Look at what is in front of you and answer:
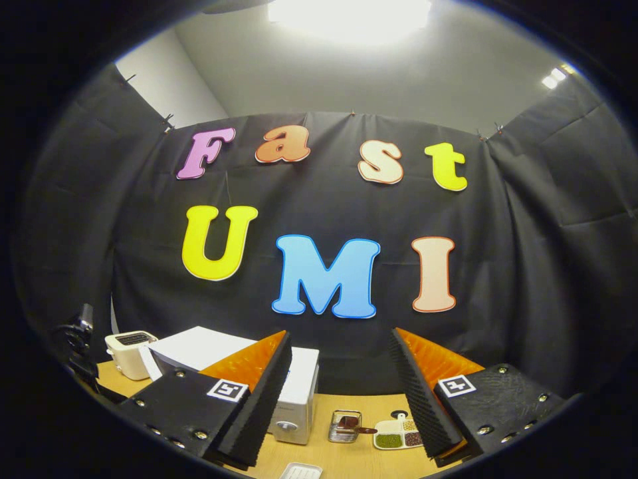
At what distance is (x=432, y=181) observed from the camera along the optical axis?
73.5 centimetres

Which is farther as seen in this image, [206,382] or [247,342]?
[247,342]

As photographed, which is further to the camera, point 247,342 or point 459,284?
point 459,284

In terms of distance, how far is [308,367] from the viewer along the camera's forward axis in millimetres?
433

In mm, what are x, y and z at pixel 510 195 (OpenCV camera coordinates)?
(809, -225, 602)

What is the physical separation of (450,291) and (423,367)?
2.296ft

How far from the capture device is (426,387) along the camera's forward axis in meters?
0.064

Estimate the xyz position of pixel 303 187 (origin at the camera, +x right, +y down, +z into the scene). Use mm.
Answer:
(-59, -212, 750)

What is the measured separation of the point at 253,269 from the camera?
2.297 ft

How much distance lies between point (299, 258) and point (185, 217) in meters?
0.516

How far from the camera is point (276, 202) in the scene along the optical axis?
29.20 inches

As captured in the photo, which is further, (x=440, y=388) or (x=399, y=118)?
(x=399, y=118)

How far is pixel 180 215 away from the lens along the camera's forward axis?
73.6 centimetres

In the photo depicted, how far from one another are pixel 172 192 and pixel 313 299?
2.594ft

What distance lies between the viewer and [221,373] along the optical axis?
82 millimetres

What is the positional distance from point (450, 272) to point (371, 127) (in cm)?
76.4

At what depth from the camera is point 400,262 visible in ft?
2.234
